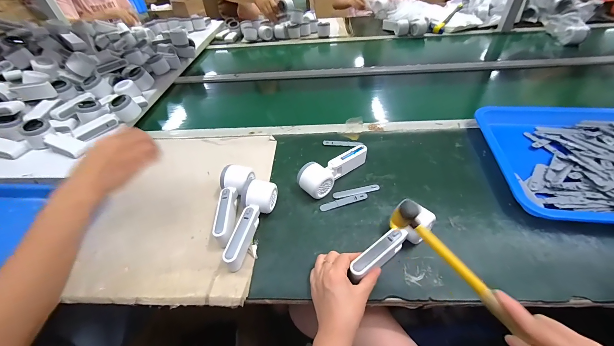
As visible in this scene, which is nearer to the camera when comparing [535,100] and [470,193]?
[470,193]

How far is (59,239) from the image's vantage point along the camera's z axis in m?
0.356

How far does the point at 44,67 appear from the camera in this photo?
2.522 feet

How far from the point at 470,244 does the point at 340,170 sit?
0.262m

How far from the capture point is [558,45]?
1.024m

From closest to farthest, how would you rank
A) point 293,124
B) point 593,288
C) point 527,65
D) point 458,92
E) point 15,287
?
point 15,287 < point 593,288 < point 293,124 < point 527,65 < point 458,92

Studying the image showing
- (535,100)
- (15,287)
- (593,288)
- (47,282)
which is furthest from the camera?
(535,100)

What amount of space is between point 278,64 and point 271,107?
2.014ft

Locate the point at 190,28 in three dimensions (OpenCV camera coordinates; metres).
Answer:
(-0.572, -0.709, 1.280)

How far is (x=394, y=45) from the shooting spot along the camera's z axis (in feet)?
4.021

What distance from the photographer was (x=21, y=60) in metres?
0.794

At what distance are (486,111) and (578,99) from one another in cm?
112.2

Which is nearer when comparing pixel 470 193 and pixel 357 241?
pixel 357 241

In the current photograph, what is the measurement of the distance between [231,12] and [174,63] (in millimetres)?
859

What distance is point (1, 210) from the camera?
1.853 ft

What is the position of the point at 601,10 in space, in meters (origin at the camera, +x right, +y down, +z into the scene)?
(1.431, -0.787, 1.266)

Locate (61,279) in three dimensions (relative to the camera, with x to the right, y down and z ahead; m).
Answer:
(-0.334, 0.145, 0.355)

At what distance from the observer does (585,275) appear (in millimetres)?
386

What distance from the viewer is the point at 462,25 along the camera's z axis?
112.9 cm

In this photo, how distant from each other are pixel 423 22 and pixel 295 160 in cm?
97.2

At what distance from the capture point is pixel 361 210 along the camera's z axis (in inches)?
19.45

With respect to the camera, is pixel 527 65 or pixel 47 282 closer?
pixel 47 282

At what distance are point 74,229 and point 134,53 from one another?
0.757 meters
